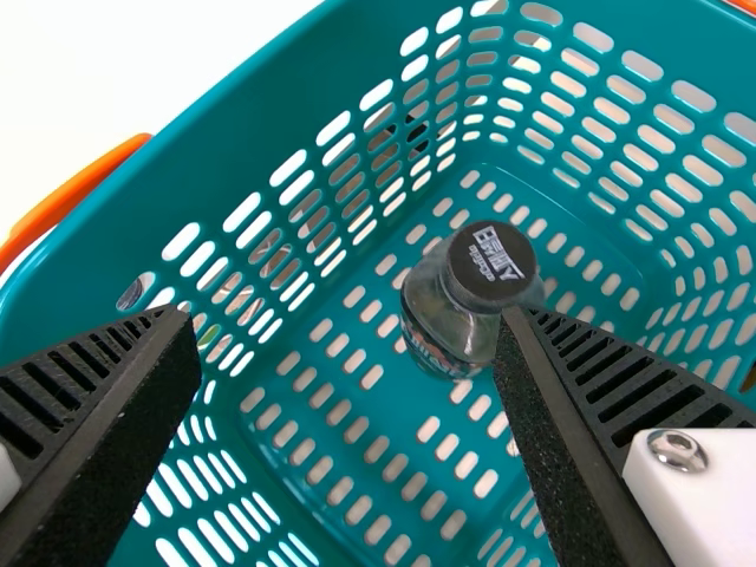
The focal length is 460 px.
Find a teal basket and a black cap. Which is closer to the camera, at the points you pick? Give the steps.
Teal basket: pixel (586, 123), depth ≈ 32.3 cm
Black cap: pixel (489, 271), depth ≈ 19.6 cm
Depths: 19.6 < 32.3
Answer: black cap
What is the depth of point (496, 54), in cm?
31.0
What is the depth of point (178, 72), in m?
0.43
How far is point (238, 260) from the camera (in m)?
0.26
